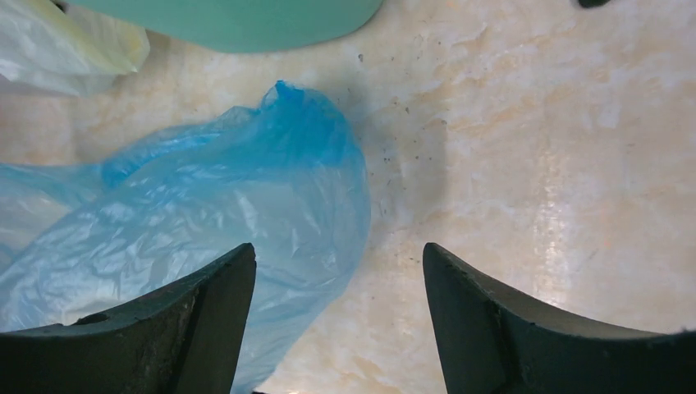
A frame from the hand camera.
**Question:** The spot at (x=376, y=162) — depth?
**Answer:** 28.5 centimeters

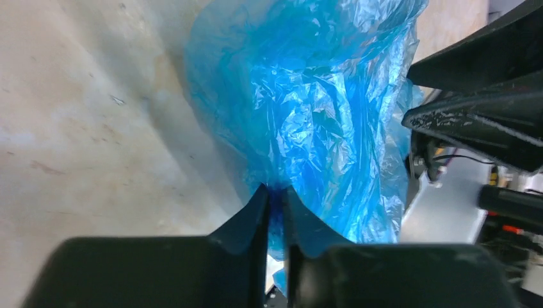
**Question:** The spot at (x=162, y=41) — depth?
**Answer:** 13.2 centimeters

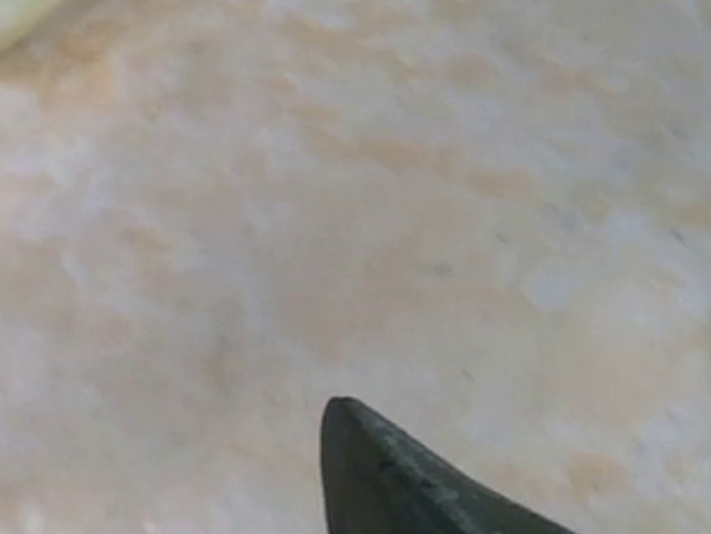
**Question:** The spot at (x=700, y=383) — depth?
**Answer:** 29.4 centimeters

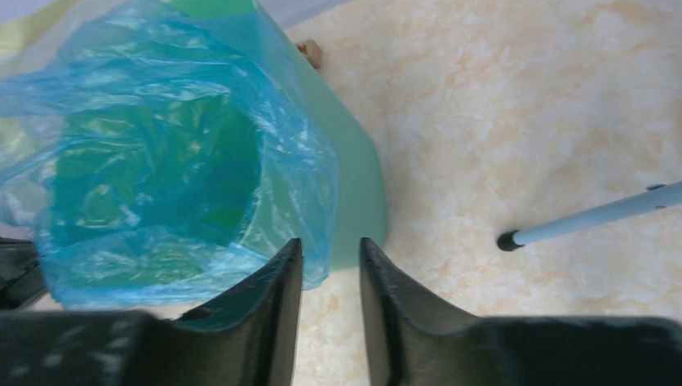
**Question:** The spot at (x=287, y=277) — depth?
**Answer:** 10.0 centimeters

